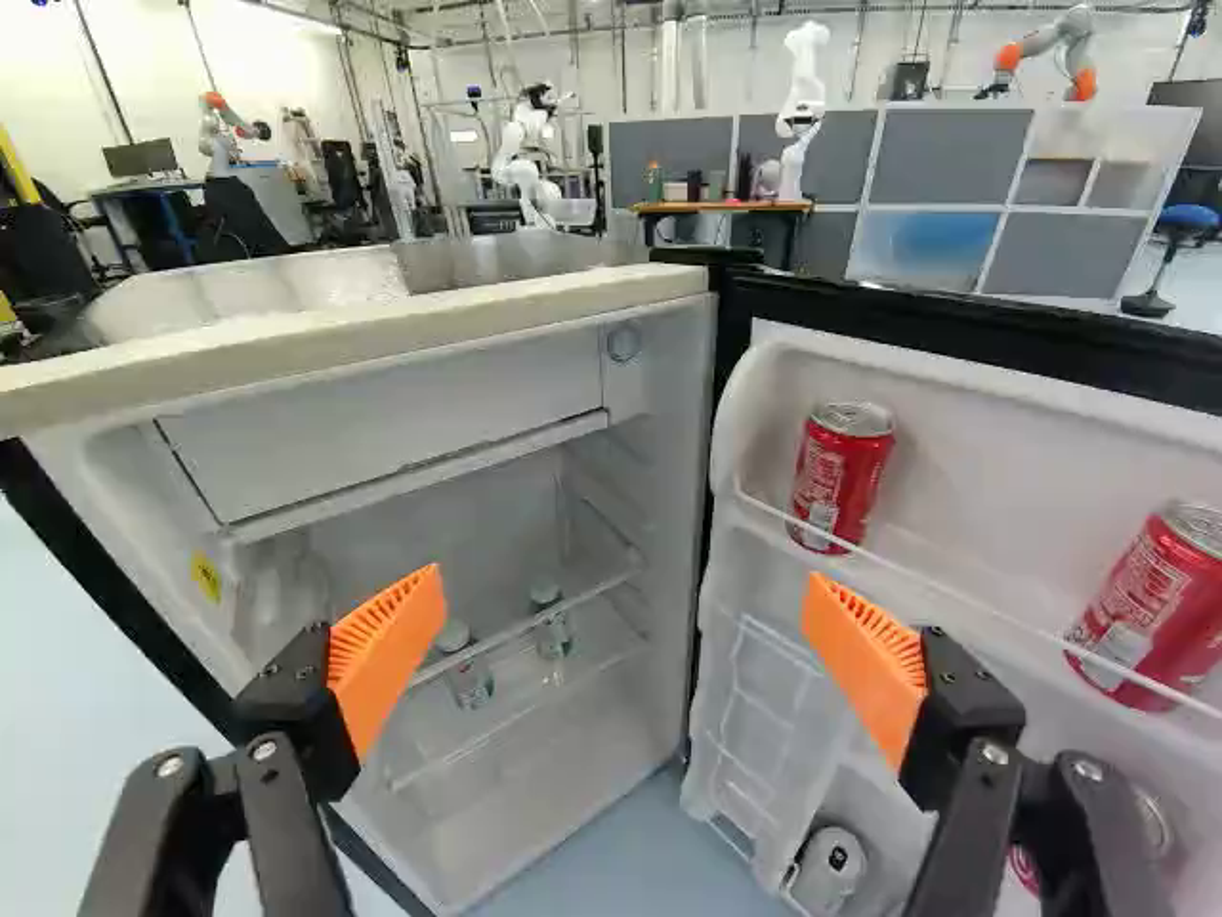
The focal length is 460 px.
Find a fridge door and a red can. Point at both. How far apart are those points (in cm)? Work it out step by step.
Fridge door: at (974, 449), depth ~ 28.6 cm
Red can: at (842, 474), depth ~ 29.8 cm
Difference in the image plane ~ 8.0 cm
Depth difference = 29.8 - 28.6 = 1.2 cm
Total distance = sqrt(difference in the image plane**2 + depth difference**2) = sqrt(8.0**2 + 1.2**2) = 8.1 cm
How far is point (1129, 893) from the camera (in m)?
0.074
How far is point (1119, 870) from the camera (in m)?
0.078
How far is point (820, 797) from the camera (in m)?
0.459
